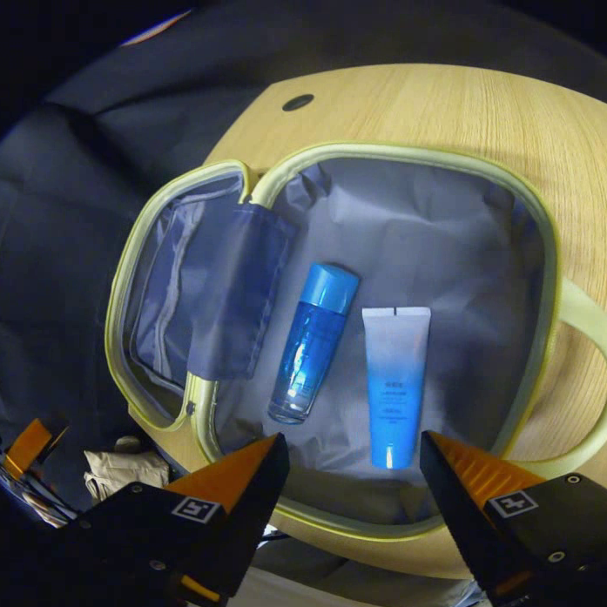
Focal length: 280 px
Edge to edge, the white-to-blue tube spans 4.0 cm.
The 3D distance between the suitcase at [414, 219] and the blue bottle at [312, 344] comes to 14.4 cm.
